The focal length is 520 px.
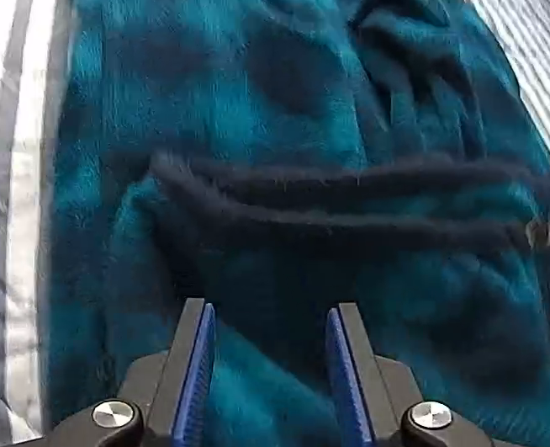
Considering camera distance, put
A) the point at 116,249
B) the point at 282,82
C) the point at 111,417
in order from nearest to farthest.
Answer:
the point at 111,417, the point at 116,249, the point at 282,82

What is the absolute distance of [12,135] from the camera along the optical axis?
201 mm

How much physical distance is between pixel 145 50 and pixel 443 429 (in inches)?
6.92

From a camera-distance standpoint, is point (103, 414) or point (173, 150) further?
point (173, 150)

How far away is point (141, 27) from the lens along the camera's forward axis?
20.0 centimetres

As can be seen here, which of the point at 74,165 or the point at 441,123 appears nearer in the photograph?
the point at 74,165

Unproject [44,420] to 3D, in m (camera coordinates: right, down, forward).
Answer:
(-0.077, 0.068, 0.154)

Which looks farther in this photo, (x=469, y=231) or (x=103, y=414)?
(x=469, y=231)

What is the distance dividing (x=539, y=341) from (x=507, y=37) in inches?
14.59

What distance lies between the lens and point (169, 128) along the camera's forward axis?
7.33 inches

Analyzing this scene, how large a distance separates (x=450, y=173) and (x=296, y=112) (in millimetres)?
69

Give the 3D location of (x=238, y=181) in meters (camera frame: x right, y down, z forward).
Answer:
(-0.012, -0.014, 0.172)

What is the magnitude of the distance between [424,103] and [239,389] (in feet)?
0.597

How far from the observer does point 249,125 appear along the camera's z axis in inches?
7.83

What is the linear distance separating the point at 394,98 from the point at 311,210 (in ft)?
0.372

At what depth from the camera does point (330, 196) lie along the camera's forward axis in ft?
0.578

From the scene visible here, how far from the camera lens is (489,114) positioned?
269 mm

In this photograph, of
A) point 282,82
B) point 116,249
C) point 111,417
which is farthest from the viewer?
point 282,82

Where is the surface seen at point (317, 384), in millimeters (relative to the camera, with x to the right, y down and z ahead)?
(13, 49, 153)

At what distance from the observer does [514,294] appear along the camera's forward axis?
16.8cm

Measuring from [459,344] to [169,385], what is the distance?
114 mm

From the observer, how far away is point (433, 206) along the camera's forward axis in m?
0.183

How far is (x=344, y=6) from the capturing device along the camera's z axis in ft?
0.941
